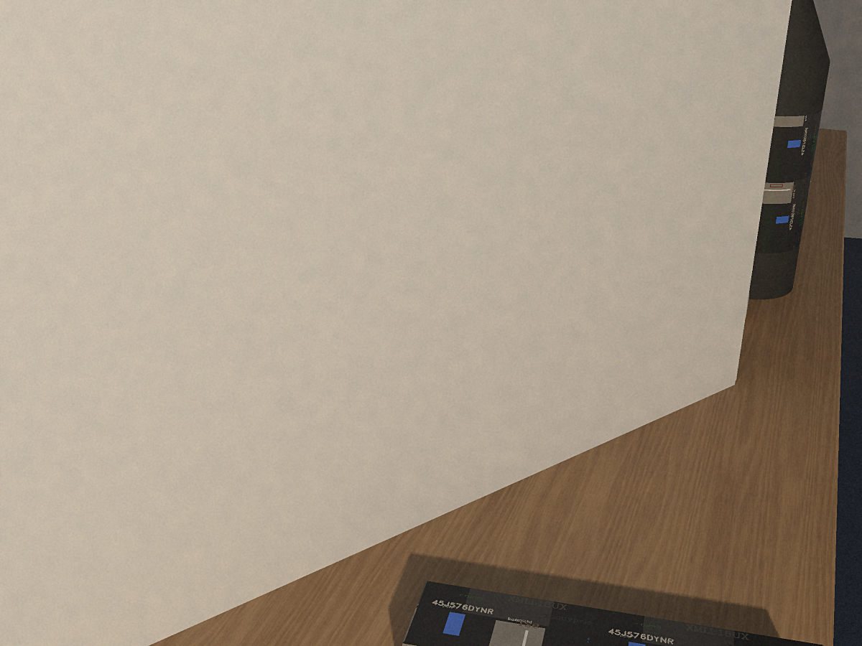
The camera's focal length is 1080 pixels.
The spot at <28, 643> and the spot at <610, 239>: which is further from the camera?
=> the spot at <610, 239>
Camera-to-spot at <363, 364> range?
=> 20.6 inches
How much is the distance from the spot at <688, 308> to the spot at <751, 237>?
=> 2.6 inches
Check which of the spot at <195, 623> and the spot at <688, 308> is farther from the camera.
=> the spot at <688, 308>
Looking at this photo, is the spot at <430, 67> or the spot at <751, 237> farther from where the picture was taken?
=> the spot at <751, 237>
